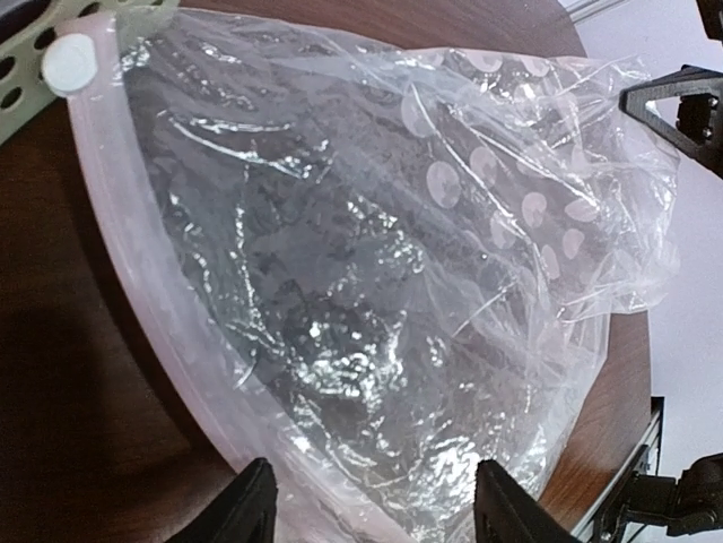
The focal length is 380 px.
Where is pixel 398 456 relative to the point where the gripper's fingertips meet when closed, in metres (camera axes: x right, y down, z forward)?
(0.011, 0.022, 0.060)

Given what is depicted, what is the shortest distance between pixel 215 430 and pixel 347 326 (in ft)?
0.209

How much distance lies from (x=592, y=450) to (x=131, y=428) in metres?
0.372

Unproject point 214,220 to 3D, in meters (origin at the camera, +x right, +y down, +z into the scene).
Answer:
(-0.055, -0.022, 0.124)

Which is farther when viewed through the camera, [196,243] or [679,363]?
[679,363]

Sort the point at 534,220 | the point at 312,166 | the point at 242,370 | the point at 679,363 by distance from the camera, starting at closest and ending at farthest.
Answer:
the point at 242,370 < the point at 312,166 < the point at 534,220 < the point at 679,363

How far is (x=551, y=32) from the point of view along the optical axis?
0.391 metres

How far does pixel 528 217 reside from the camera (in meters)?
0.225

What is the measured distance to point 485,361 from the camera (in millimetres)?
191

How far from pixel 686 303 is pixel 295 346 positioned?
60.1 cm

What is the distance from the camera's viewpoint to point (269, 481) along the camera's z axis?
0.091 meters

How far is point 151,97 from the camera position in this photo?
11.3 cm

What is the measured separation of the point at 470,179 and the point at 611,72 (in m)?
0.133

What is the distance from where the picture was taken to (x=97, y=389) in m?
0.096

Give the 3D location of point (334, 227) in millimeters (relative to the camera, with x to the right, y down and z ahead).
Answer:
(-15, -22, 151)

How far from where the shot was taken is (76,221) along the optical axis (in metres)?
0.097

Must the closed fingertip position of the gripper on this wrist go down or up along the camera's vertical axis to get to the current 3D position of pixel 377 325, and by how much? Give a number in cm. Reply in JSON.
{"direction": "up", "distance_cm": 3.5}

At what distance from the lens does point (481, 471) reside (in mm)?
92

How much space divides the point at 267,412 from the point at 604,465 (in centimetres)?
37.9

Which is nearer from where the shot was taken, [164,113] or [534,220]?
[164,113]

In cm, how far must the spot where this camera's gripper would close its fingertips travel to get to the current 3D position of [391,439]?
6.1

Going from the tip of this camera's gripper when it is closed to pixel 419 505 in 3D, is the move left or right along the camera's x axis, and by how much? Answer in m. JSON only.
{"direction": "right", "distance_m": 0.021}

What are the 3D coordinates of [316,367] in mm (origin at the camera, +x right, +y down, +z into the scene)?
(-20, 31, 138)

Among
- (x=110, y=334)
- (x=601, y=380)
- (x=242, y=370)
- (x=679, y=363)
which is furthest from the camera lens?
(x=679, y=363)

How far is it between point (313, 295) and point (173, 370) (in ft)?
0.190

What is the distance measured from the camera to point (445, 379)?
173 millimetres

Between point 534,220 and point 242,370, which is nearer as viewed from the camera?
point 242,370
